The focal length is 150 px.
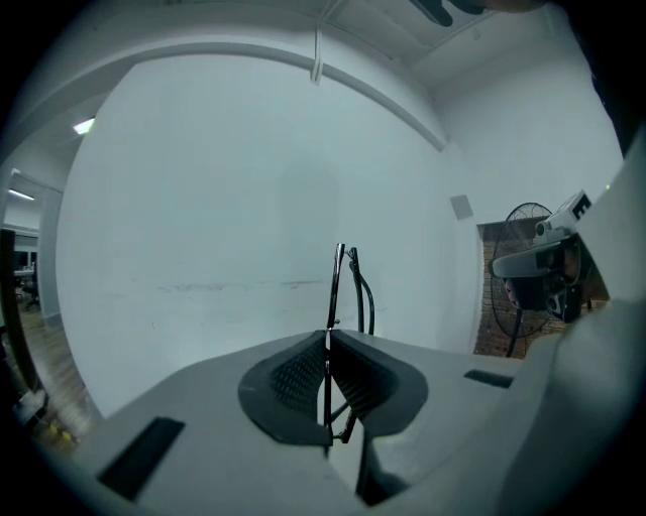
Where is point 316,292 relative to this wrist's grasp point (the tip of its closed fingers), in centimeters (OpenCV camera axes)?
(-3.1, 6.9, 39.0)

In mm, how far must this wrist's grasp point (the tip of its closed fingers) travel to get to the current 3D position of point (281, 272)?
368

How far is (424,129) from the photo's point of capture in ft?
2.715

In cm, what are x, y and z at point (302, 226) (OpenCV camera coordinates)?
(-6.8, -9.7, 48.1)

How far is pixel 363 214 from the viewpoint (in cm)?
59.0

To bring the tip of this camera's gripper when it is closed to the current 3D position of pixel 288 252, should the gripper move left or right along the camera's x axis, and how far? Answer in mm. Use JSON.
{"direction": "left", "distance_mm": 116}

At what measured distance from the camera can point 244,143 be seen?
393mm

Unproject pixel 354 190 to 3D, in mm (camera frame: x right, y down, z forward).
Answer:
(125, -261, 573)

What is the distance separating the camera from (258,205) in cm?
42.3

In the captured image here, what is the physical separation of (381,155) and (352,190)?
30.7 centimetres

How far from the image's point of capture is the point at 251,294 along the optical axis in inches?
16.28

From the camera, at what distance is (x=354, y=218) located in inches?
22.45

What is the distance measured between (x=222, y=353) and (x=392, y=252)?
0.751 m

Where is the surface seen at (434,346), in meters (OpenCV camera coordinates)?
(0.822, 0.669, 0.884)

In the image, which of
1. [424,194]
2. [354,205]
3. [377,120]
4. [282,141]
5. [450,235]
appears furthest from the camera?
[450,235]

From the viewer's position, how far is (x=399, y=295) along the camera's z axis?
0.681m

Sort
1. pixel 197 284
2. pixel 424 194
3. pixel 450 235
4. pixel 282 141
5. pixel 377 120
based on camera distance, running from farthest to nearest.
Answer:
1. pixel 450 235
2. pixel 424 194
3. pixel 377 120
4. pixel 282 141
5. pixel 197 284

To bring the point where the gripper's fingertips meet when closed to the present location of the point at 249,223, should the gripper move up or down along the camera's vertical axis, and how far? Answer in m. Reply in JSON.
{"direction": "up", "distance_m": 0.149}

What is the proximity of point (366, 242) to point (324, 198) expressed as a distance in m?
0.240

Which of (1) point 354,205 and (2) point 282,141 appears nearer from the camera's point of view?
(2) point 282,141

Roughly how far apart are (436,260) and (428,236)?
0.597ft

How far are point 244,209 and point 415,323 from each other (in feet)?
3.185

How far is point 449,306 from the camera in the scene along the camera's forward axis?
974 mm

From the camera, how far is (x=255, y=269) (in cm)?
42.0

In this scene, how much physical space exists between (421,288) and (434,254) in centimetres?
25.7

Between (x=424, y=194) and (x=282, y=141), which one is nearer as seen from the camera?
(x=282, y=141)

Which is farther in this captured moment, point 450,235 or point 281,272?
point 450,235
